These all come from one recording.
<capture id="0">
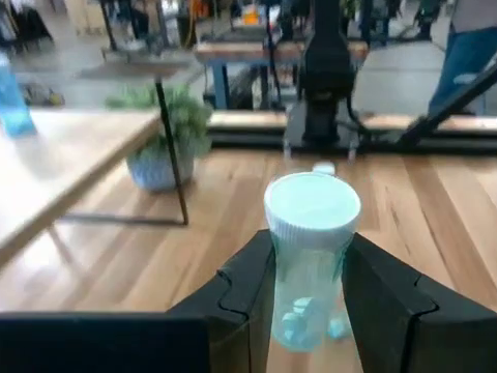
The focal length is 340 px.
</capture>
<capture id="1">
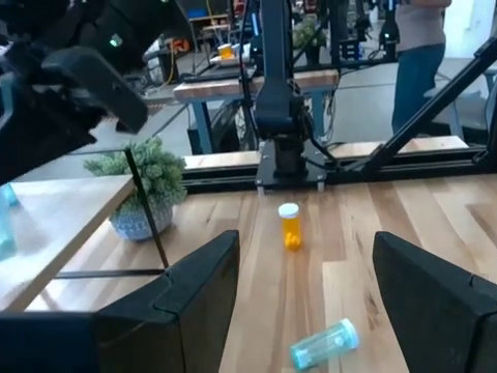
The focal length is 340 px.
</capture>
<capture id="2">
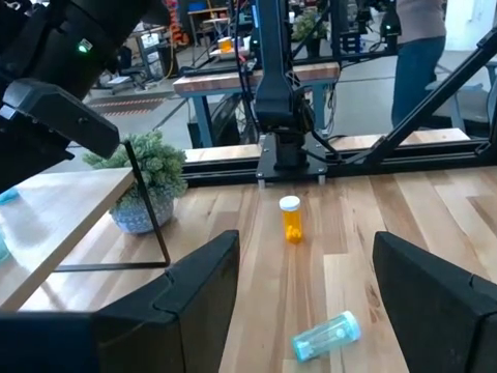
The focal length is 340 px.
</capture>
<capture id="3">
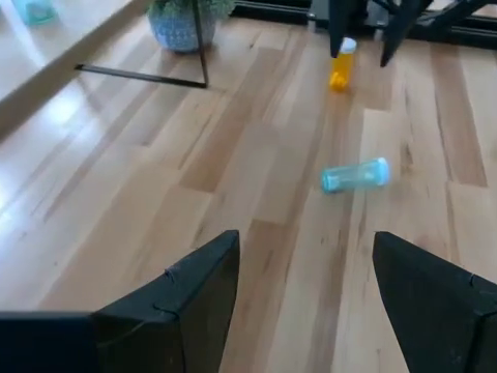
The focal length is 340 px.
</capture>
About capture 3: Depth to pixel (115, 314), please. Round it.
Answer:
I'd say 2 in.
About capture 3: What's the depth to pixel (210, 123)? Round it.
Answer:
Around 16 in.
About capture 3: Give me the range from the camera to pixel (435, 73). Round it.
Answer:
It's roughly 18 in from the lens.
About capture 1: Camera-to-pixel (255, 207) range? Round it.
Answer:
Pixel (255, 207) sits about 22 in away.
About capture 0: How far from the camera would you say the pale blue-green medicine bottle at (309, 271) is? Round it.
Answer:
Close to 4 in.
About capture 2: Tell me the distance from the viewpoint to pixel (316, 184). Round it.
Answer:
About 23 in.
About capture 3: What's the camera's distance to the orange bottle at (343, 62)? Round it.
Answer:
Close to 16 in.
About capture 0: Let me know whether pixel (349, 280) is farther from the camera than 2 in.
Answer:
Yes
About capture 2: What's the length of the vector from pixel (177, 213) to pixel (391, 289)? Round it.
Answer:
I'd say 20 in.
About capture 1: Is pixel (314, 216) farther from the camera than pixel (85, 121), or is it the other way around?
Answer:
Pixel (314, 216) lies farther out.
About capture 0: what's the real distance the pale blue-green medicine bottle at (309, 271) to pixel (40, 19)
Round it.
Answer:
I'd say 222 in.
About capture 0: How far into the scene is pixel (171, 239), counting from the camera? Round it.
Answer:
It's 16 in away.
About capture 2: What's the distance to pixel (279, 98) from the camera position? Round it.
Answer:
I'd say 21 in.
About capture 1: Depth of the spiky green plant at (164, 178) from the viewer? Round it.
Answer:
The depth is 20 in.
